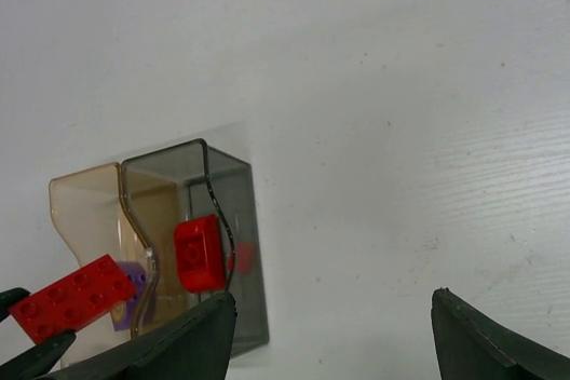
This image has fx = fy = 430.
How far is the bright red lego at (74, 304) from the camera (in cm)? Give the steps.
Actual span: about 3.2 cm
Edges: (61, 279), (86, 325)
Span in pixels = sqrt((86 - 61)^2 + (325 - 279)^2) = 52 px
Distance from the camera = focal length * actual span / span in pixels = 430 * 3.2 / 52 = 26.5 cm
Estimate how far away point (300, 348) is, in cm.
33.6
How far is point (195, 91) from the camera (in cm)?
38.1
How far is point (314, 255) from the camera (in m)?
0.34
